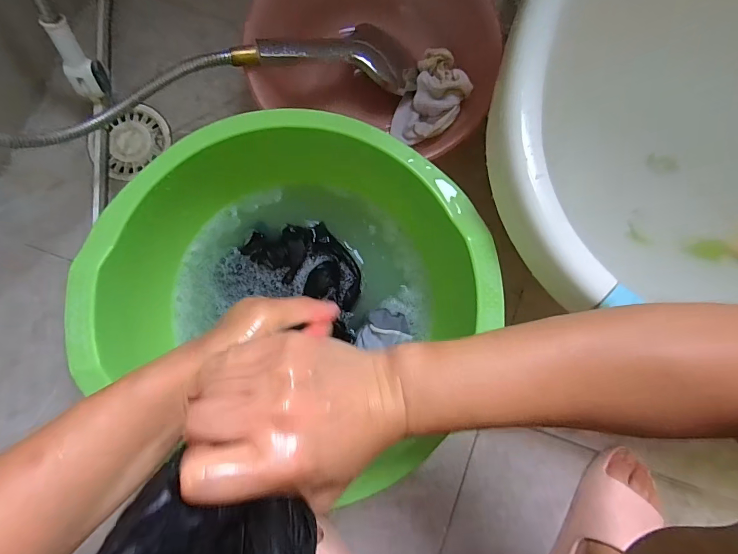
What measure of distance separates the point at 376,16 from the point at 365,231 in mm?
289

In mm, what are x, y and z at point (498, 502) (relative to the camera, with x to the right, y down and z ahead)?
(173, 301, 524)

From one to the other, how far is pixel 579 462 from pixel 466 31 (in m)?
0.603

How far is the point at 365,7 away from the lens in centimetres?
51.6

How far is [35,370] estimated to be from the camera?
52.0cm

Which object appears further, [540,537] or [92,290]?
[540,537]

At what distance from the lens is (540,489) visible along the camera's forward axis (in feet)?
1.758

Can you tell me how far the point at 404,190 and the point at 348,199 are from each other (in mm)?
71

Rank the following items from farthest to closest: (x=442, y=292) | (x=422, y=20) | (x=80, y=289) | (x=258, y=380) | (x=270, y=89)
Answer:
(x=270, y=89) > (x=422, y=20) > (x=442, y=292) > (x=80, y=289) > (x=258, y=380)

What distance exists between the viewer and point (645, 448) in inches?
22.71

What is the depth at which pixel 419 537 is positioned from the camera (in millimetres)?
516

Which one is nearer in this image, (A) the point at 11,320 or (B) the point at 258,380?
(B) the point at 258,380

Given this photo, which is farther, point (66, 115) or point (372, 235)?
point (66, 115)

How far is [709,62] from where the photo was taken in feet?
1.591

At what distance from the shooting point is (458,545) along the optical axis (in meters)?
0.518

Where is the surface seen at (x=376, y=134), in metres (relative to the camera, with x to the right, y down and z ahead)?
(0.008, -0.146, 0.401)

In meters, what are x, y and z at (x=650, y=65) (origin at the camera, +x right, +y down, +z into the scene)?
(0.365, -0.273, 0.508)

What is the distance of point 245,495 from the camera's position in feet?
0.550

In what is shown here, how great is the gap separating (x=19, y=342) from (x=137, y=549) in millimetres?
521

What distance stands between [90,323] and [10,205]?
1.025 ft

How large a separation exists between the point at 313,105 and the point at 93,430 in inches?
21.47

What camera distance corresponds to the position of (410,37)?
539 millimetres

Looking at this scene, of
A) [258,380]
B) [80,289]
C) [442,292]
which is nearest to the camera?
[258,380]
